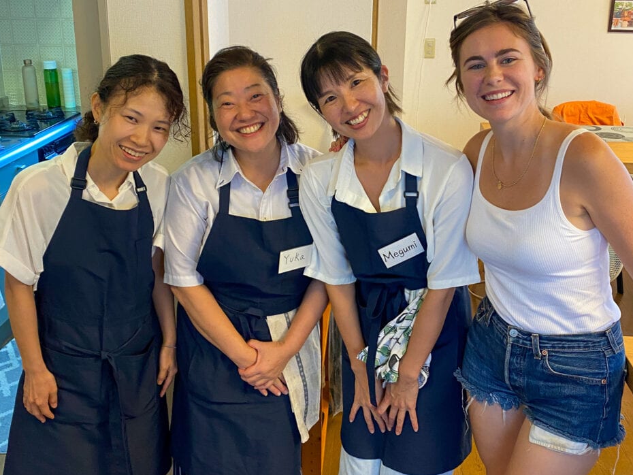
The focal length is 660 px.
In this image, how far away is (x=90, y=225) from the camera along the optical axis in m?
1.49

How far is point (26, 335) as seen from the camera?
1.51 meters

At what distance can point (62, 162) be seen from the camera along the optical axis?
4.87 ft

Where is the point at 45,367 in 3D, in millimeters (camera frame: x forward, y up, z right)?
(1554, -303, -630)

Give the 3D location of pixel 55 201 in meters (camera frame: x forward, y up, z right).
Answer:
(1.47, 0.08, -0.57)

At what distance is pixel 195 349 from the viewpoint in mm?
1699

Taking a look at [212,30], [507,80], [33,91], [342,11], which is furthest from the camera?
[33,91]

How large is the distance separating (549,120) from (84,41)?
4.14 ft

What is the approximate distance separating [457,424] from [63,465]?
96 centimetres

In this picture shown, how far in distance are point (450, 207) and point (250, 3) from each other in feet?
4.02

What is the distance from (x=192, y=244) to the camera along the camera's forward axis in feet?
5.27

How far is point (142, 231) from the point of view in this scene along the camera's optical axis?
156 centimetres

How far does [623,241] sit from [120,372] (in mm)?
1149

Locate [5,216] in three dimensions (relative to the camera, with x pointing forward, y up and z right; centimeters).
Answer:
(144, 5, -67)

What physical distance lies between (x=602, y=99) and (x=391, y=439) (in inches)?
157

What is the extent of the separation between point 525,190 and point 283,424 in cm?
86

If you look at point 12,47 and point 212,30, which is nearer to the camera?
point 212,30

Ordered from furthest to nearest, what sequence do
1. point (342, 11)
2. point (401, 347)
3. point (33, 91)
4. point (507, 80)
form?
1. point (33, 91)
2. point (342, 11)
3. point (401, 347)
4. point (507, 80)

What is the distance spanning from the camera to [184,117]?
1677mm

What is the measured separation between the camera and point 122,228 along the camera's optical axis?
1.51m

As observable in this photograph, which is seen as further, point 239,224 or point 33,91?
point 33,91

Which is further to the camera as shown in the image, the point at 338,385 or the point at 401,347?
the point at 338,385

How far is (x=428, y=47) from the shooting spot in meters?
4.80
